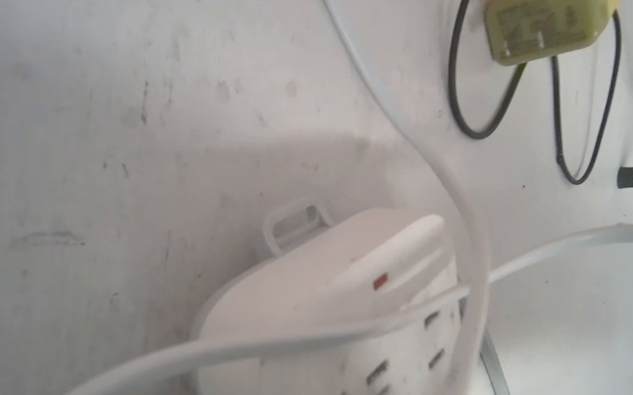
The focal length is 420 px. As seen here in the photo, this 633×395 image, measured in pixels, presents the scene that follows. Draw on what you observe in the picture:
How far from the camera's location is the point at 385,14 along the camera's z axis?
0.501ft

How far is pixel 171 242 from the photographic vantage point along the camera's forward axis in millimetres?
98

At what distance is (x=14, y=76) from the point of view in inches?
2.98

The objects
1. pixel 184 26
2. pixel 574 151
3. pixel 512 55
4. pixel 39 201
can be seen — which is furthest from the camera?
pixel 574 151

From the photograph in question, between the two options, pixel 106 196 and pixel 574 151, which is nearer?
pixel 106 196

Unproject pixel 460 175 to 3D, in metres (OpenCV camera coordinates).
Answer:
(0.065, -0.008, 0.197)

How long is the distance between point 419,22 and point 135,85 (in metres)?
0.117

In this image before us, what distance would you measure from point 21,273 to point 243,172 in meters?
0.056

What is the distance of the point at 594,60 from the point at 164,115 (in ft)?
1.091

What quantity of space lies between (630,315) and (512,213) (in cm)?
37.5

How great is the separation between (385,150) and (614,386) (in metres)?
0.475

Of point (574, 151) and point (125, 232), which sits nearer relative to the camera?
point (125, 232)

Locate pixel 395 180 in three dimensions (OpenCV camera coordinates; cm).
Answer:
(2.9, -0.5, 16.1)

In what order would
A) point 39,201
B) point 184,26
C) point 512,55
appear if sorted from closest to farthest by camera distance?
1. point 39,201
2. point 184,26
3. point 512,55

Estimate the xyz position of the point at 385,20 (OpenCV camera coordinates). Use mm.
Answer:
(24, -57, 153)

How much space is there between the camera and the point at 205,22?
0.103 metres

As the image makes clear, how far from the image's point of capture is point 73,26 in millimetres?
83

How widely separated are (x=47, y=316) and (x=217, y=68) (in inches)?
2.61

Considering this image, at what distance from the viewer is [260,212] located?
0.116 m

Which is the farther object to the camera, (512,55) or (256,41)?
(512,55)

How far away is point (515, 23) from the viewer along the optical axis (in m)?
0.193

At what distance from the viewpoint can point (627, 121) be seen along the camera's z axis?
1.292ft

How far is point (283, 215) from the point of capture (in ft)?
0.399
